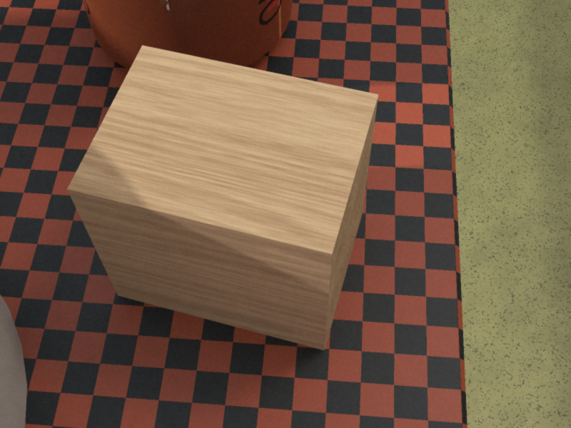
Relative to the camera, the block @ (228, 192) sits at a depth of 20 cm.
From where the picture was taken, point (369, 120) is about 21 cm away.
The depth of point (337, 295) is 24 cm.
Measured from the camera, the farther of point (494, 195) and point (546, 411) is point (494, 195).
